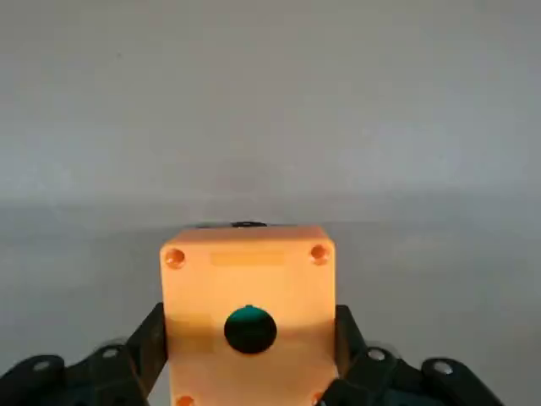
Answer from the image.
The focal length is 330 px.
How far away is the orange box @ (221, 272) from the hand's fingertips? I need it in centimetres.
3.7

